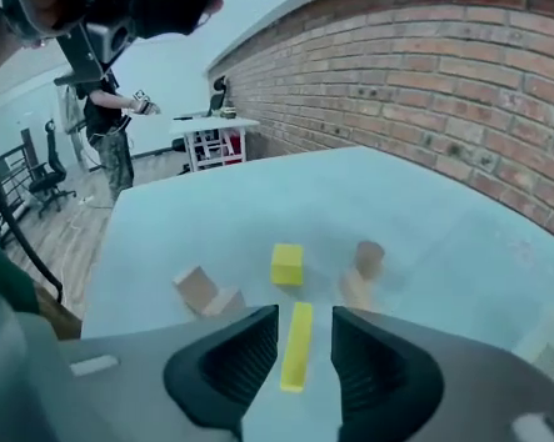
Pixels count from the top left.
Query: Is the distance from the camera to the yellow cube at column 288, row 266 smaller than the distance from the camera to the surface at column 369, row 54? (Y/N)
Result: Y
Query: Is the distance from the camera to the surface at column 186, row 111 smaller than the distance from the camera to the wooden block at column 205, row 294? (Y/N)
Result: N
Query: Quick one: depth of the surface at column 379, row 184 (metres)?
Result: The surface at column 379, row 184 sits about 0.391 metres away.
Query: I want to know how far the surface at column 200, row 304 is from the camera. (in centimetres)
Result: 16.6 centimetres from the camera.
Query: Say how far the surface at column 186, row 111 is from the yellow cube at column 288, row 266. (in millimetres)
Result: About 4070 millimetres.
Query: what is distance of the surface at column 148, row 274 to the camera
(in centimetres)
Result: Approximately 20.8 centimetres.
